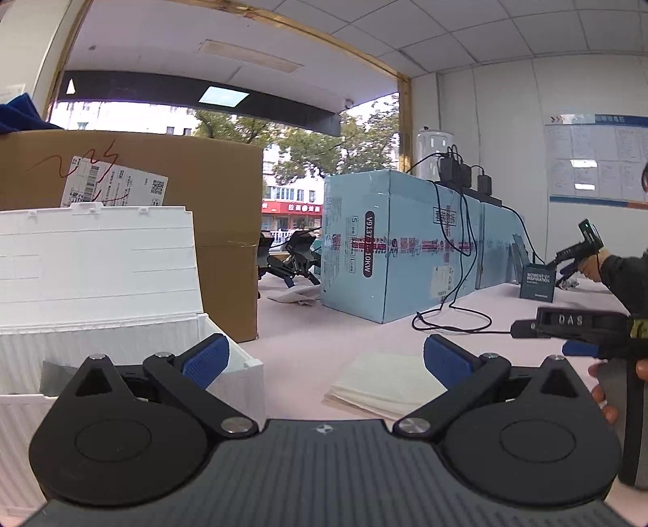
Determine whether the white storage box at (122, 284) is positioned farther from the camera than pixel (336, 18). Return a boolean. false
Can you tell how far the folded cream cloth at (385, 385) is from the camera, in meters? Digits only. 0.297
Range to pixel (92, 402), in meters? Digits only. 0.053
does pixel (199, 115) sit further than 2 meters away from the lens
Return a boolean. true
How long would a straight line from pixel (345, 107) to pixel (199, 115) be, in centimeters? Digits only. 215.3
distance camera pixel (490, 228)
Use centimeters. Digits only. 89.5
